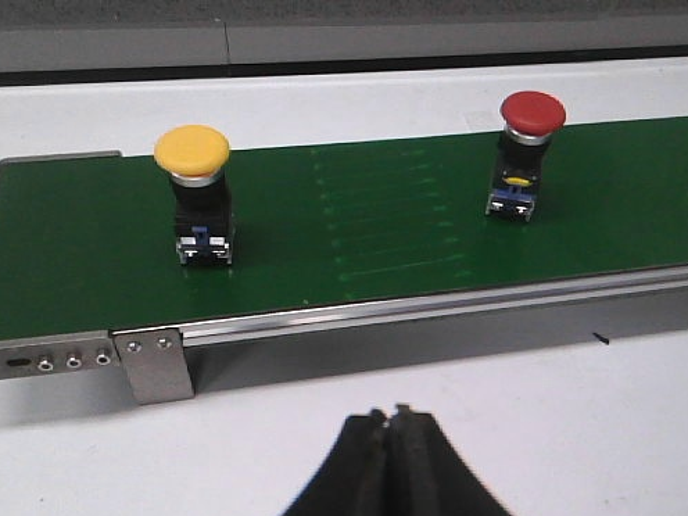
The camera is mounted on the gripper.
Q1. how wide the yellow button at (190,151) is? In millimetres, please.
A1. I'd estimate 36 mm.

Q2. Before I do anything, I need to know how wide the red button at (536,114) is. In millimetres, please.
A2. I'd put it at 35 mm.

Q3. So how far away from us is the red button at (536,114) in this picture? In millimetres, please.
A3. Somewhere near 383 mm.

